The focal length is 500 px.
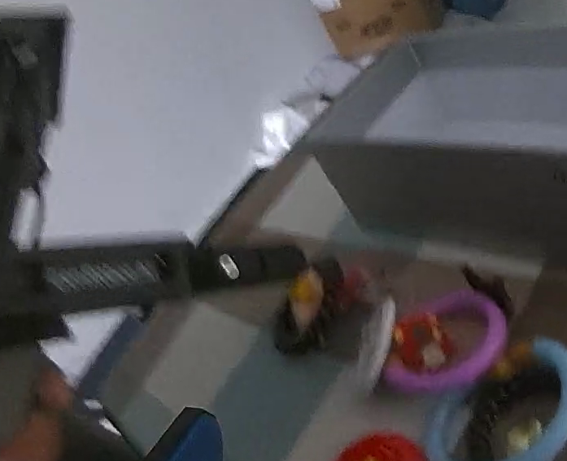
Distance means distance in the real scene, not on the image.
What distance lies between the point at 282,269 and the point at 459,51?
15.3 centimetres

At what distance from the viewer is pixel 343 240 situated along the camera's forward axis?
27.2 centimetres

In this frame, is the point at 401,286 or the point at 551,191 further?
the point at 401,286

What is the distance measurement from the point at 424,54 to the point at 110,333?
0.937 m

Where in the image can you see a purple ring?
(451,342)

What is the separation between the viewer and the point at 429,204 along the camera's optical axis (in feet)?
0.684

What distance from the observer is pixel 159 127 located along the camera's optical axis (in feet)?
3.545

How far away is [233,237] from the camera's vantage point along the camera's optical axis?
1.110 feet

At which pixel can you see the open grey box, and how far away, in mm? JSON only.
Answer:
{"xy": [540, 159], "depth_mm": 145}

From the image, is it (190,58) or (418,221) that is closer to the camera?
(418,221)

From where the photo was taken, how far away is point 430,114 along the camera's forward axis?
286mm

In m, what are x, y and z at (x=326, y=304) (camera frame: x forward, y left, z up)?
(0.215, -0.018, -0.032)

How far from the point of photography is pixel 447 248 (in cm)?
22.4

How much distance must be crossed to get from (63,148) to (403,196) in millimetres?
920

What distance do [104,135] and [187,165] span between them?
0.695 ft

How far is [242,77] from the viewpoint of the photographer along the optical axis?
117.2 centimetres

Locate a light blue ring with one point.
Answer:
[508, 411]

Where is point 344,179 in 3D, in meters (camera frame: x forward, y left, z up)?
(0.241, -0.029, 0.024)

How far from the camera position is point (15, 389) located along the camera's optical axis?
148 millimetres

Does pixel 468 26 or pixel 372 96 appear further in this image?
pixel 468 26
